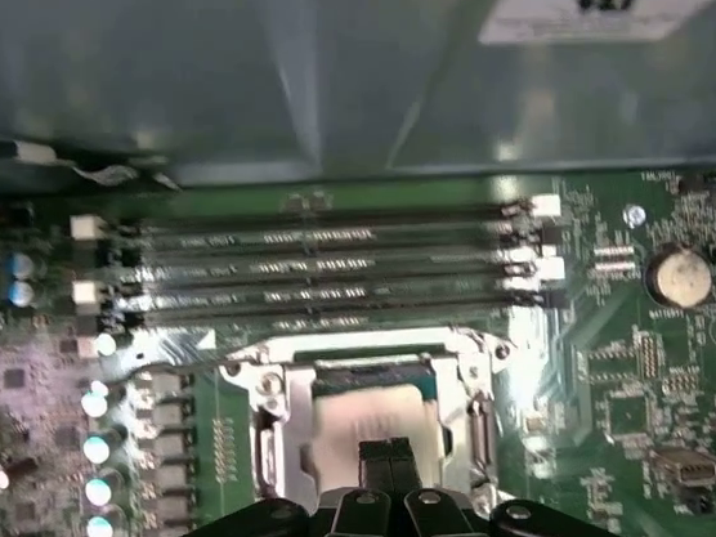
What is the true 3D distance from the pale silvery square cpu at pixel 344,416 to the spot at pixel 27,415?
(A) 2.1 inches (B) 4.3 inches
B
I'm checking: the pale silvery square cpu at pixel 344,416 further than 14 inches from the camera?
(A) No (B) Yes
A
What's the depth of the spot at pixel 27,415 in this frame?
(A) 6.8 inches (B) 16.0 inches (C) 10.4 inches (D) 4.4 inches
A
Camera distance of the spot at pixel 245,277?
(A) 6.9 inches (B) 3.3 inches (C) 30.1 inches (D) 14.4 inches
A
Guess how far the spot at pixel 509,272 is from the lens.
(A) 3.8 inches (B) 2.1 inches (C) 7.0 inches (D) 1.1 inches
C
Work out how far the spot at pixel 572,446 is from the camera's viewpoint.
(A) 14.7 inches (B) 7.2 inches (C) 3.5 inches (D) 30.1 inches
B
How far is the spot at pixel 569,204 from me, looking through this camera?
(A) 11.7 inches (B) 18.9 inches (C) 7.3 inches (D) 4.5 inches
C
